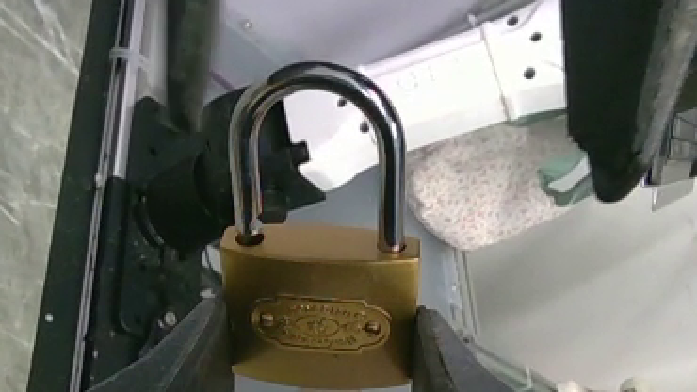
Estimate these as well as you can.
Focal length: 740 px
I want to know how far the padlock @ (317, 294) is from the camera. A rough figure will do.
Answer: 14 centimeters
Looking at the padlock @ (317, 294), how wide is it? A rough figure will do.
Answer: 3 centimeters
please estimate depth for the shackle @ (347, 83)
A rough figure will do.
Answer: 13 centimeters
